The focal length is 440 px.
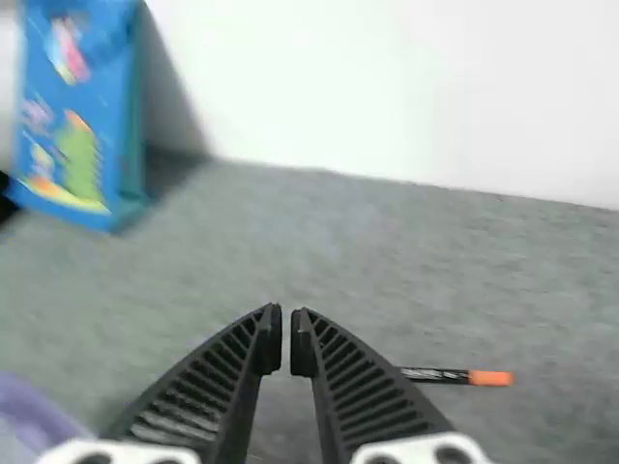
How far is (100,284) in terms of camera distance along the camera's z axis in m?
0.45

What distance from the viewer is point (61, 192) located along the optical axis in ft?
1.77

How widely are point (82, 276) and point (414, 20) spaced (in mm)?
409

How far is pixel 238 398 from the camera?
0.309ft

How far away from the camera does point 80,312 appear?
0.43 metres

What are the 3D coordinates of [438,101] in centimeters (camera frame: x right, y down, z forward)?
(12.8, -12.0, 42.1)

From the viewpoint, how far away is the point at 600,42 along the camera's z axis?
324 millimetres

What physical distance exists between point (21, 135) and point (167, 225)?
0.820 ft

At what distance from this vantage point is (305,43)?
1.428 feet

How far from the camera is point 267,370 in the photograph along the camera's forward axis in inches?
4.61

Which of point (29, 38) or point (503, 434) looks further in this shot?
point (29, 38)

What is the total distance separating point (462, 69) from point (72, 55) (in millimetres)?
423

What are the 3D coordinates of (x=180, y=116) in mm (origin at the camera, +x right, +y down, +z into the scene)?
(-162, -144, 574)

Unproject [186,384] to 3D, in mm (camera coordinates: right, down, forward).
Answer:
(-25, 33, 93)

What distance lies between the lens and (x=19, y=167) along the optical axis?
22.53 inches

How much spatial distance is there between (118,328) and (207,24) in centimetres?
31.8

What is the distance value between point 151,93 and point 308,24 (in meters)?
0.25

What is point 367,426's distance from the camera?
0.08 meters

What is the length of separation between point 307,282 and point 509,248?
0.551 ft

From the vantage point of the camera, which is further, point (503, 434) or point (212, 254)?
point (212, 254)

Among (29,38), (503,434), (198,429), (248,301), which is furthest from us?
(29,38)

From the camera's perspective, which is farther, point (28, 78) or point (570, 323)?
point (28, 78)

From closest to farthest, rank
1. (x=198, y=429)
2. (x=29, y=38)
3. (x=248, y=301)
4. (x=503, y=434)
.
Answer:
(x=198, y=429) < (x=503, y=434) < (x=248, y=301) < (x=29, y=38)
